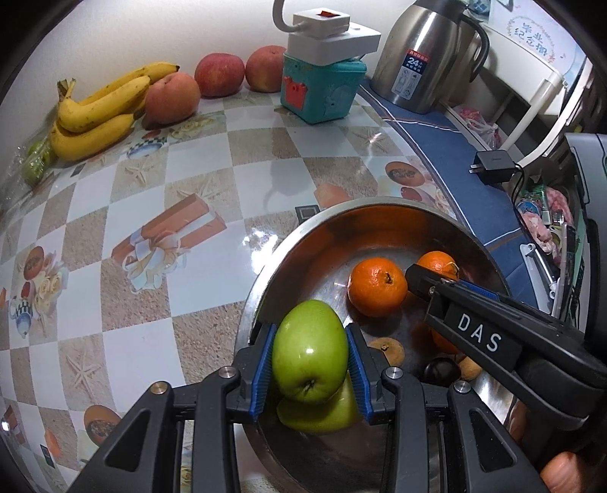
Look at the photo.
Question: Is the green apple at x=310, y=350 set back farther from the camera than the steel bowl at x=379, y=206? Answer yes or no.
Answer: No

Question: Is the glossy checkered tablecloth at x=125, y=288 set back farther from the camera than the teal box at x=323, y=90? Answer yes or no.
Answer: No

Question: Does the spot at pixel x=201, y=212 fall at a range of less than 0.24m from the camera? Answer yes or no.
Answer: Yes

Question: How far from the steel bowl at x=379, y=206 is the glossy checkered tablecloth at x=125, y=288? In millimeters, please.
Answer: ~203mm

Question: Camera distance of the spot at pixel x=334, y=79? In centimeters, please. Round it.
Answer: ~19cm

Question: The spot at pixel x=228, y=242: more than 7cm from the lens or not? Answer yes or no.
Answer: Yes

